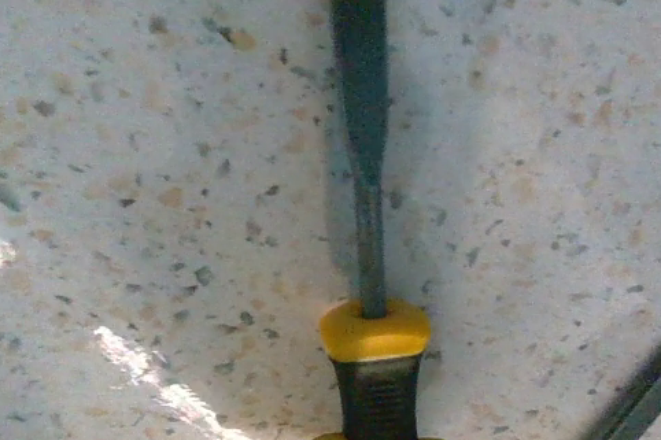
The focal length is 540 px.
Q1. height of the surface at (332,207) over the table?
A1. Its height is 0 inches.

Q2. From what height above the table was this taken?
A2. It's 3 inches up.

